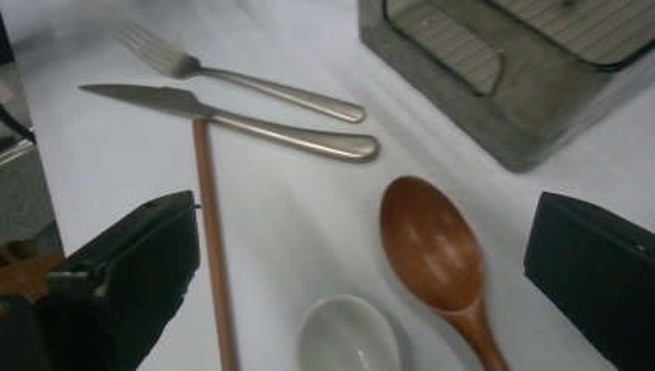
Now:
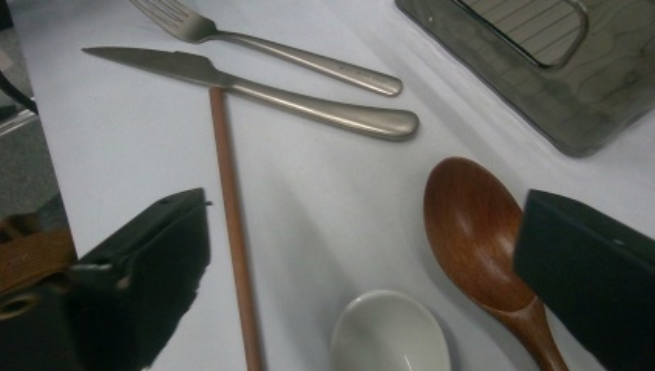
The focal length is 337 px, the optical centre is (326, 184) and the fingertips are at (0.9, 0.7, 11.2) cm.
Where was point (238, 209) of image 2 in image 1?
[217, 228]
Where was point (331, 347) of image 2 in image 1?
[296, 344]
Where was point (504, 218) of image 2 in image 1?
[451, 229]
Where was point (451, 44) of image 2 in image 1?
[408, 75]
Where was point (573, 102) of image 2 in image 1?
[510, 125]
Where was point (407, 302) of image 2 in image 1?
[362, 305]
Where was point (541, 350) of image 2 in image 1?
[481, 344]
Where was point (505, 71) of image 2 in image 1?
[454, 99]
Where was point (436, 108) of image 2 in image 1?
[395, 132]
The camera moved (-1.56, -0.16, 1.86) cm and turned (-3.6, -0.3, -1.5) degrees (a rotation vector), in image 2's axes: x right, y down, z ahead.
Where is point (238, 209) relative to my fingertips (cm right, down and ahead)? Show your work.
Same point in image 1: (217, 228)
Lens distortion: small
Without the rotation = (217, 228) rotated by (3.6, 0.3, 1.5) degrees = (219, 204)
Shift in x = 219 - 238 = -19 px
Pixels from centre = 219 - 326 = -107 px
Depth = (focal length * move right - pixels from centre * move ahead) / shift = (337 * (-1.56) - (-107) * 1.86) / (-19) = (-525.72 - (-199.02)) / (-19) = -326.7 / (-19) = 17.2 cm
Right of the camera = (x - centre x) * depth / focal length = (238 - 326) * 17.2 / 337 = -4.5 cm
Down from the camera = (y - centre y) * depth / focal length = (209 - 184) * 17.2 / 337 = 1.3 cm
From the fingertips = (right, down, depth) - fingertips = (-4.5, 1.3, 17.2) - (0.9, 0.7, 11.2) = (-5.4, 0.6, 6.0) cm
Between the fingers? no
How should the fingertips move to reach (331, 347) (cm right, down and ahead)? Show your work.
Same point in image 1: (296, 344)
Lens distortion: small
Without the rotation = (296, 344) rotated by (3.6, 0.3, 1.5) degrees = (295, 318)
Shift in x = 295 - 331 = -36 px
Pixels from centre = 295 - 326 = -31 px
Depth = (focal length * move right - pixels from centre * move ahead) / shift = (337 * (-1.56) - (-31) * 1.86) / (-36) = (-525.72 - (-57.66)) / (-36) = -468.06 / (-36) = 13.0 cm
Right of the camera = (x - centre x) * depth / focal length = (331 - 326) * 13.0 / 337 = 0.2 cm
Down from the camera = (y - centre y) * depth / focal length = (347 - 184) * 13.0 / 337 = 6.3 cm
From the fingertips = (right, down, depth) - fingertips = (0.2, 6.3, 13.0) - (0.9, 0.7, 11.2) = (-0.7, 5.6, 1.8) cm
Between the fingers? no
